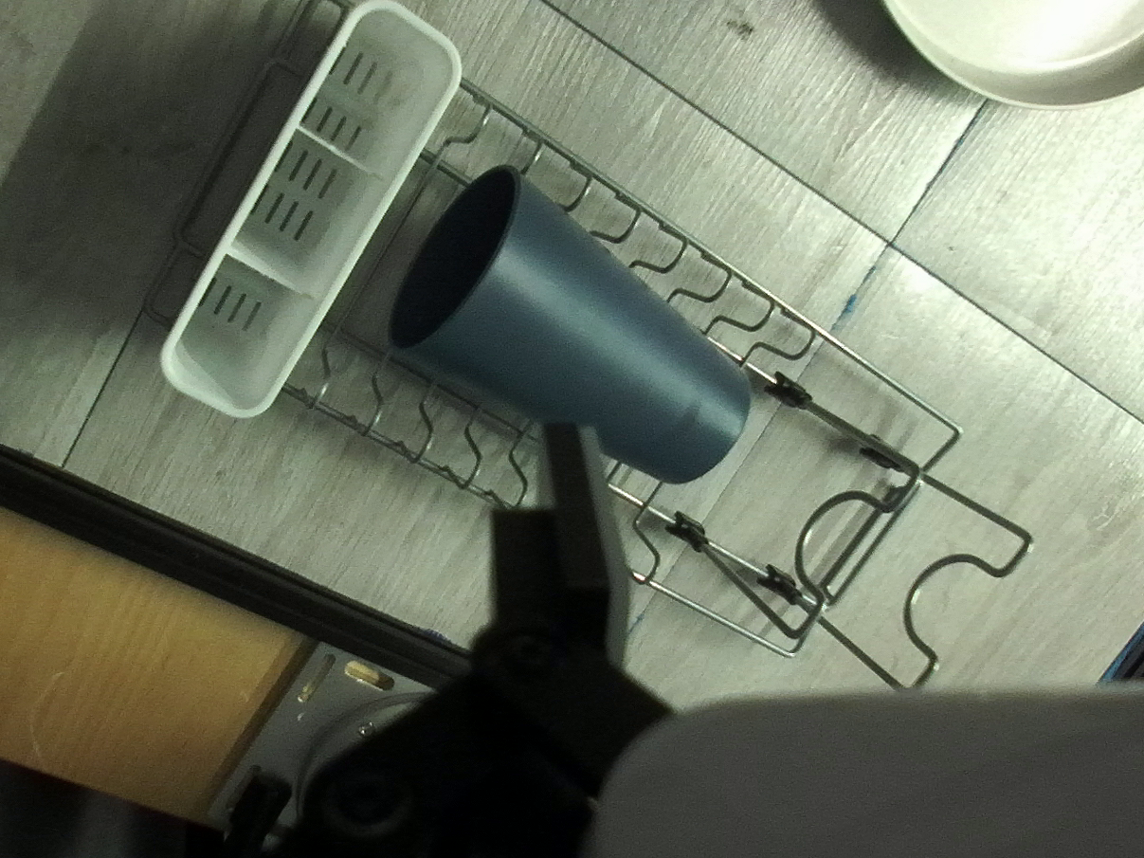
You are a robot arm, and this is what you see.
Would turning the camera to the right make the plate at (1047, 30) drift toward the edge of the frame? no
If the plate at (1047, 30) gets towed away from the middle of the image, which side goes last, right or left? left
